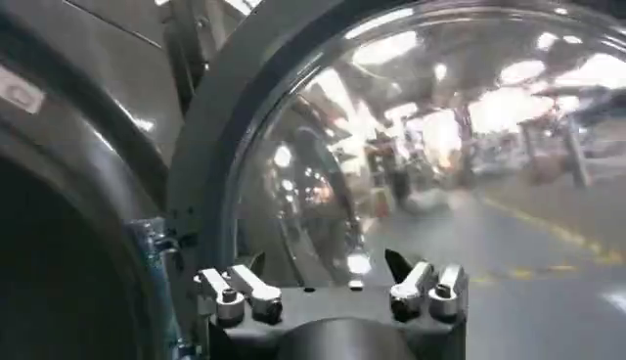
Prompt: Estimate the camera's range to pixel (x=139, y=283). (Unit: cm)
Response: Around 33.6 cm

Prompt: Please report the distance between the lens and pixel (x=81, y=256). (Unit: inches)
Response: Around 12.0 in

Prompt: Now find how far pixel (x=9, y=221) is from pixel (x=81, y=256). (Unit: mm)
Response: Around 62 mm

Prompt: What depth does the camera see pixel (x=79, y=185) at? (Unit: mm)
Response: Around 309 mm

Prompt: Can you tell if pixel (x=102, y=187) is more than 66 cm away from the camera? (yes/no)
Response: No

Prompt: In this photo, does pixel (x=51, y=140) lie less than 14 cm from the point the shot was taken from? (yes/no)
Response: No

